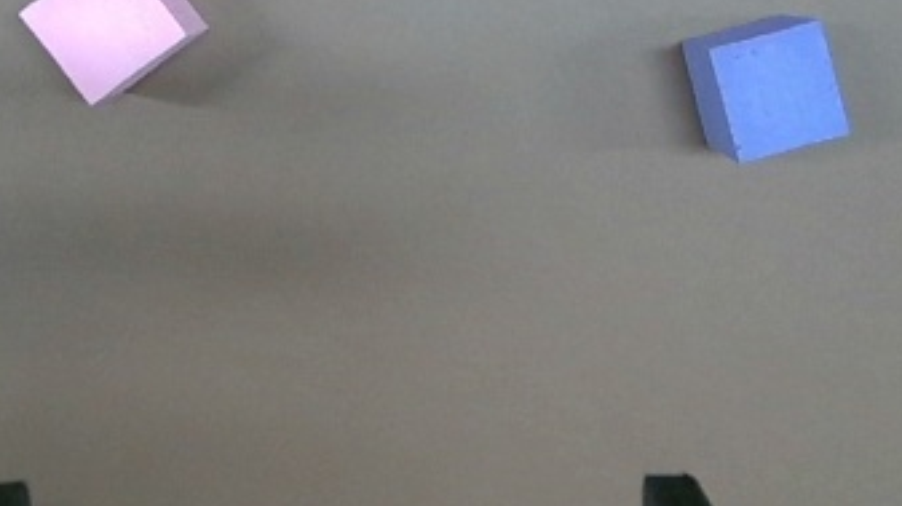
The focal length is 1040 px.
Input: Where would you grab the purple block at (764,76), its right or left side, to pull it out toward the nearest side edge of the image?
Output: Right
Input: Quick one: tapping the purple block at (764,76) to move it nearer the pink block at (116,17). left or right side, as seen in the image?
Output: Right
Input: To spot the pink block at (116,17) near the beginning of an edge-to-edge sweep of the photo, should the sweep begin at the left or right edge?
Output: Left
